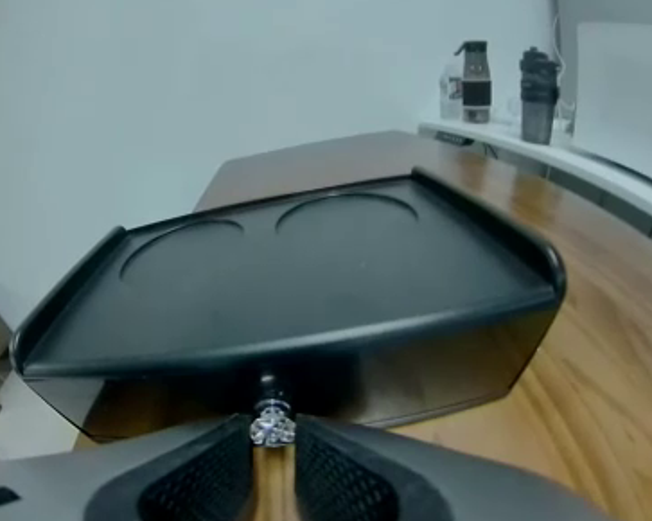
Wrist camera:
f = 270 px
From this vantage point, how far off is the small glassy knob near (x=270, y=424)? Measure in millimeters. approx. 97mm
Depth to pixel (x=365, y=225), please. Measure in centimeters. approx. 15.1cm
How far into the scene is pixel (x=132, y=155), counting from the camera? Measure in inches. approx. 29.2in
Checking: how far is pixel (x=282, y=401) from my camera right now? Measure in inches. approx. 4.1in
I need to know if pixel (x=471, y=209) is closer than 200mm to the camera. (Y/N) Y
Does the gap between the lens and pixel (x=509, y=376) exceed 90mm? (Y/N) Y
